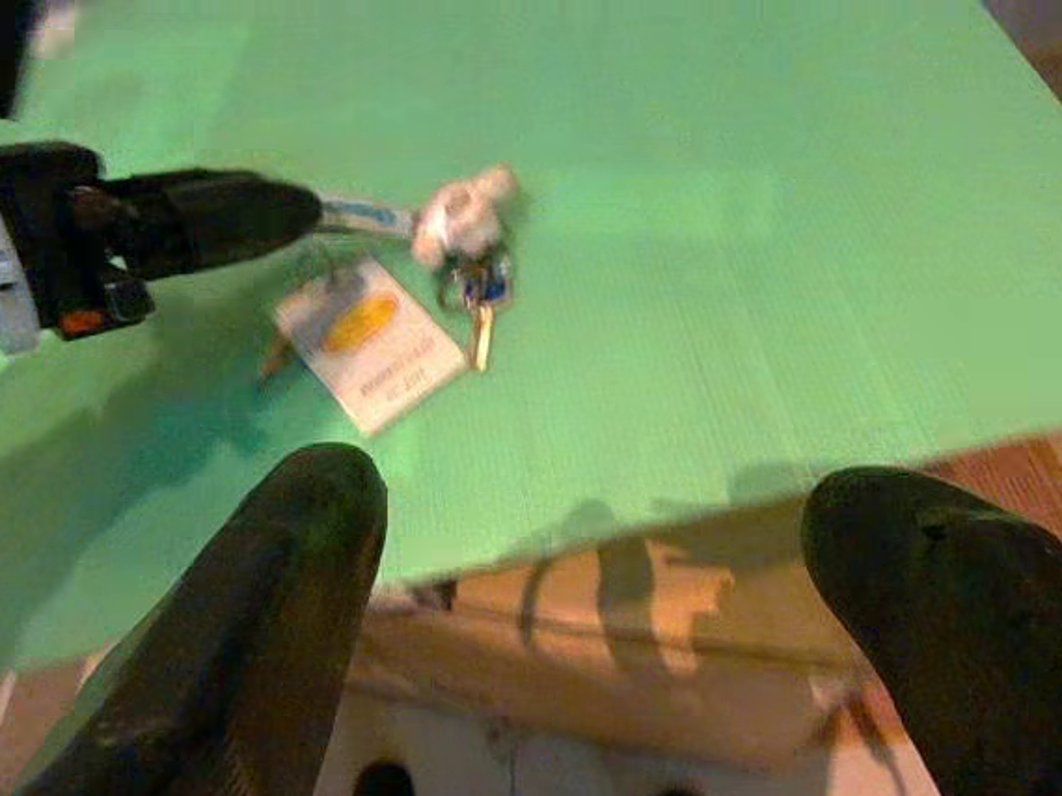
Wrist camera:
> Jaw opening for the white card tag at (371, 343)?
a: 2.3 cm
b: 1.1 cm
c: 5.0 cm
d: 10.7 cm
c
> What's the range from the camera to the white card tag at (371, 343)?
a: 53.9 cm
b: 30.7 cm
b
